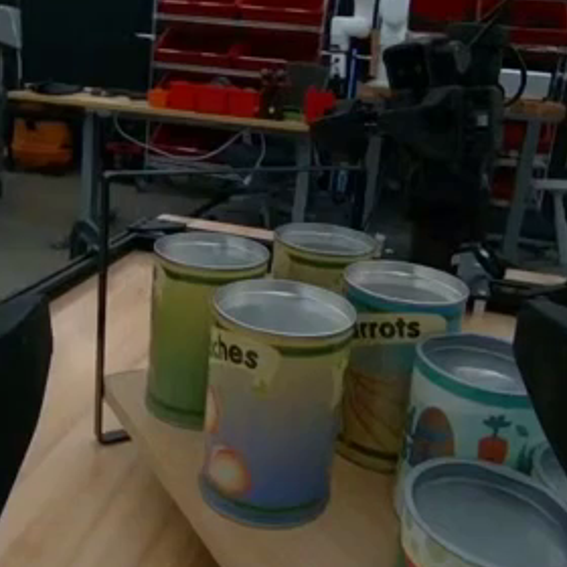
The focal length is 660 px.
(1) How far is the round can @ (282, 322) from where the picture was taken? Measure in cm.
Solution: 29.3
(2) Before the grasp: does the round can @ (282, 322) fit within a 3 cm grip aperture? (Y/N)
Solution: N
(3) longest dimension the round can @ (282, 322)
Measure in cm.
Solution: 11.4
(4) Estimate how far from the lens the small can @ (470, 418) is. Measure in cm.
Solution: 27.9
(5) For the log: distance between the round can @ (282, 322) and the small can @ (470, 418)? Measure in cm.
Solution: 9.0
